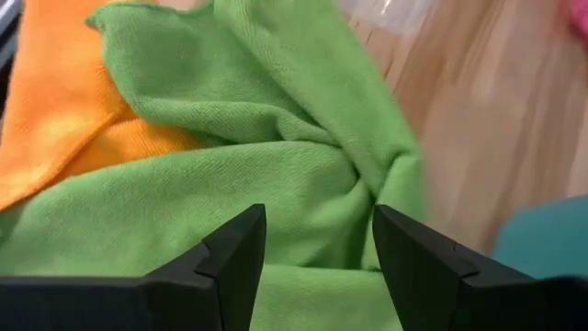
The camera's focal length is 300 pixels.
the green cloth at 275,175 axial distance ahead of gripper	56 mm
offset from gripper axis to the orange cloth at 63,109	Left by 144 mm and up by 29 mm
L/R of the green cloth at 275,175 w.r.t. gripper	Left
range to the orange cloth at 63,109	170 mm
